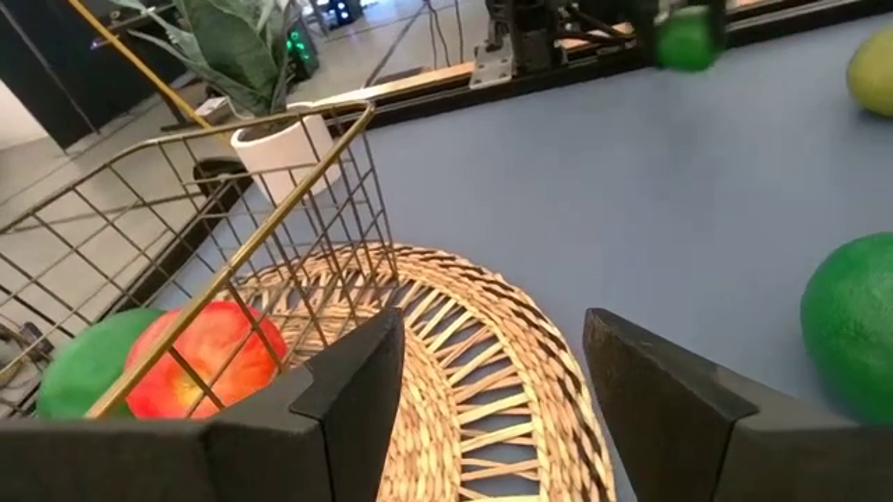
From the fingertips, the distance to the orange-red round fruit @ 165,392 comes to 7.2 in.
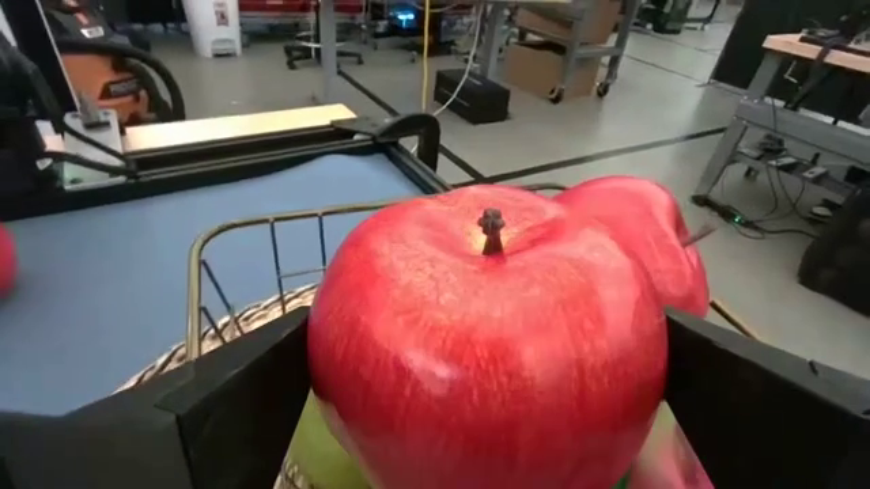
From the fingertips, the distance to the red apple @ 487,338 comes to 1.6 in.
